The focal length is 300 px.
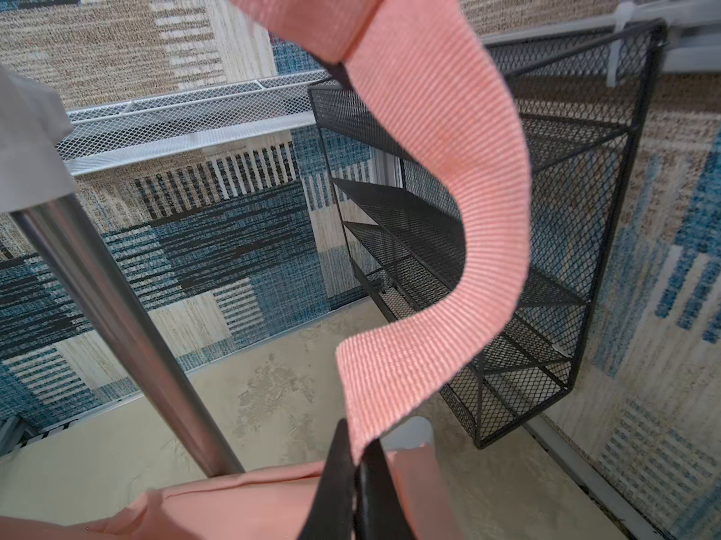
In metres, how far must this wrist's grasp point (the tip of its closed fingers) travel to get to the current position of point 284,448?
0.370

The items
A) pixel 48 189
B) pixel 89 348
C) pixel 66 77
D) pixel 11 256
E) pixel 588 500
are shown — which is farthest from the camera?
pixel 89 348

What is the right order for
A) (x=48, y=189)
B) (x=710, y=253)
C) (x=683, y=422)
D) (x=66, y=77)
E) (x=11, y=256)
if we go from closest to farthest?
(x=48, y=189) < (x=710, y=253) < (x=683, y=422) < (x=66, y=77) < (x=11, y=256)

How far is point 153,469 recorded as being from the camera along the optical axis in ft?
1.344

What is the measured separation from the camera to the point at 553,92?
234 millimetres

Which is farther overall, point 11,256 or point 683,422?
point 11,256

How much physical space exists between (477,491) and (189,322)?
530 millimetres

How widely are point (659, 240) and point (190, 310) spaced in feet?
2.122

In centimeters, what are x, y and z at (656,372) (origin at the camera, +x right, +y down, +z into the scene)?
(25.9, 8.4, 27.1)

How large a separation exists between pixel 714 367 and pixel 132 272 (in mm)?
702

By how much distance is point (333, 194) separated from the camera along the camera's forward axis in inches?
22.74

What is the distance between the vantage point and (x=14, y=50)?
1.133 feet

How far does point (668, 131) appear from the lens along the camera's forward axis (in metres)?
0.213

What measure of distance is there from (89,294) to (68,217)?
35mm

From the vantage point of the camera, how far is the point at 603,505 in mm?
323

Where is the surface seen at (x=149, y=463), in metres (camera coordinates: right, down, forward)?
(-0.293, 0.250, 0.417)

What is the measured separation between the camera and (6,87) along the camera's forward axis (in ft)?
0.348

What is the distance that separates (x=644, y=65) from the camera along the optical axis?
0.572ft

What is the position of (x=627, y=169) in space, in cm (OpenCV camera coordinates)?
(17.4, -6.1, 20.1)

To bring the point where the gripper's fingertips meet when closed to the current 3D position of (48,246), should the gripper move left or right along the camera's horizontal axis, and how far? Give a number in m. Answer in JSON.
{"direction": "left", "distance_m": 0.131}

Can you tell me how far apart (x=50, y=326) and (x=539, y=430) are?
2.441 feet

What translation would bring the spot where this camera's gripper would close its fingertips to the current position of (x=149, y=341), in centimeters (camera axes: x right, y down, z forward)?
(-11.4, -1.4, 6.8)

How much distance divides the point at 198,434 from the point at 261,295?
42.5 cm

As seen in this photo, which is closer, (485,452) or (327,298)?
(485,452)

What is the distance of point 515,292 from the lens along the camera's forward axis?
0.255 feet

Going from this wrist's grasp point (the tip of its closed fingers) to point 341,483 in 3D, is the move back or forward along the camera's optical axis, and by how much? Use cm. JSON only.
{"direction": "back", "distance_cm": 2.7}

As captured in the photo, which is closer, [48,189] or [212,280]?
[48,189]
